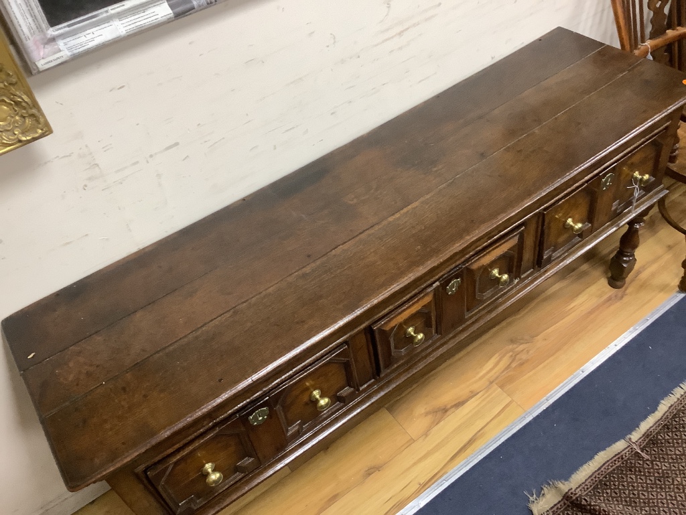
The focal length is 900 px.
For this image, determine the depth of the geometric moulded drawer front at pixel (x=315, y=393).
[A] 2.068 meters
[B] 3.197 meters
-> [A]
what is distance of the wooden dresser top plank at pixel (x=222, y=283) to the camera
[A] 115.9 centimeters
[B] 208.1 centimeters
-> [B]
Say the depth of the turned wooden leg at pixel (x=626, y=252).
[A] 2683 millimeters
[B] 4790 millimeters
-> [A]
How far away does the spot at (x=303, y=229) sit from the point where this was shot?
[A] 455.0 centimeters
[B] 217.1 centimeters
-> [B]
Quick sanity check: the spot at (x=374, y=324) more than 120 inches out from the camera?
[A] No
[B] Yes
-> [A]
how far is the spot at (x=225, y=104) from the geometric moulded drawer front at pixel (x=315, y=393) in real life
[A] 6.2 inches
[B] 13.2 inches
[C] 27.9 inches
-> [C]
